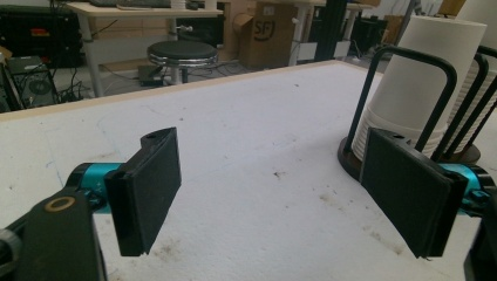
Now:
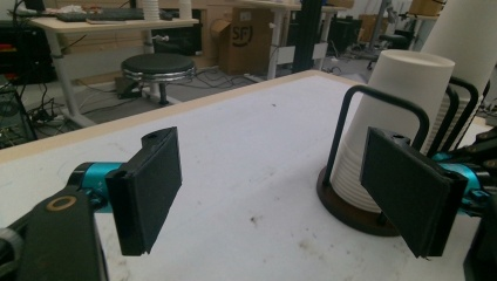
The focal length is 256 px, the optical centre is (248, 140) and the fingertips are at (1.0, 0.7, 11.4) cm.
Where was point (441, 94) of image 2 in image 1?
[470, 56]
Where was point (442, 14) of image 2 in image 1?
out of view
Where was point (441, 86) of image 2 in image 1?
[472, 47]
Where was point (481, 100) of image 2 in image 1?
out of view
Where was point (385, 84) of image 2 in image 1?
[414, 45]
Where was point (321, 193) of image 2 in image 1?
[342, 158]
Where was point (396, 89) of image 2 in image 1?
[425, 49]
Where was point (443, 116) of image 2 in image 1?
[471, 83]
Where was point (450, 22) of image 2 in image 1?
out of view
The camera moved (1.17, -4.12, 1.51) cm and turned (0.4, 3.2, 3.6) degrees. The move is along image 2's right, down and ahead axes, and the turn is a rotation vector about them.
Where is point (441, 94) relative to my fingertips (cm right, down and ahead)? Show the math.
Same point in image 1: (470, 56)
Lens distortion: small
Without the rotation = (470, 56) rotated by (-0.4, -3.2, -3.6) degrees = (440, 49)
Disparity in y = 49 − 94 = -45 px
Pixels from centre = 49 − 140 = -91 px
Depth = (focal length × move down − pixels from centre × move ahead) ÷ disparity = (256 × (-4.12) − (-91) × 1.51) ÷ (-45) = (-1054.72 − (-137.41)) ÷ (-45) = -917.31 ÷ (-45) = 20.4 cm
Right of the camera ≈ 15.6 cm
Down from the camera ≈ -3.7 cm
From the fingertips = (right, down, depth) − fingertips = (15.6, -3.7, 20.4) − (1.0, 0.7, 11.4) = (14.6, -4.4, 9.0) cm
If I closed now, would that point be between the fingertips? no
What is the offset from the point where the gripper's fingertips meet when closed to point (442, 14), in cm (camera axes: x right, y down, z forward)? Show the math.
Same point in image 1: out of view, so can't triangulate
Depth ≈ 25.2 cm
Right of the camera ≈ 19.4 cm
Down from the camera ≈ -12.6 cm
From the fingertips = (right, down, depth) − fingertips = (19.4, -12.6, 25.2) − (1.0, 0.7, 11.4) = (18.4, -13.3, 13.8) cm
If I closed now, would that point be between the fingertips? no
